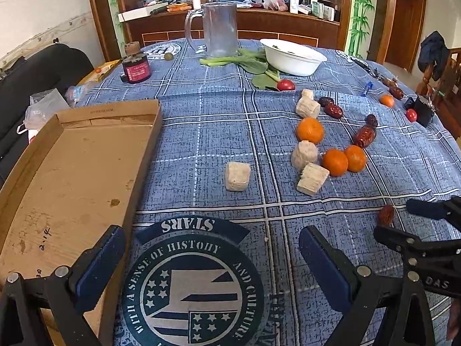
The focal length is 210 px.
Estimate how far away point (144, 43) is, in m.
1.03
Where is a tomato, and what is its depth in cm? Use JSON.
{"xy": [285, 85], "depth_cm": 31.2}
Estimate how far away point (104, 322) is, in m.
0.10
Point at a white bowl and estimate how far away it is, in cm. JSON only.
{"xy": [290, 58], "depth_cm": 33.5}
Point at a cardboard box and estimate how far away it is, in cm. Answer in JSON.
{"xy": [75, 183], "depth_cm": 21.4}
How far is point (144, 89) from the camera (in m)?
0.37
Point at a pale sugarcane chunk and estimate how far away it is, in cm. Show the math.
Location: (237, 172)
Opposite edges: (235, 191), (238, 162)
Apparent span = sqrt((238 - 235)^2 + (191 - 162)^2) = 29 px
True span: about 2.8 cm
Depth = focal length * true span / apparent span = 210 * 2.8 / 29 = 20.3 cm
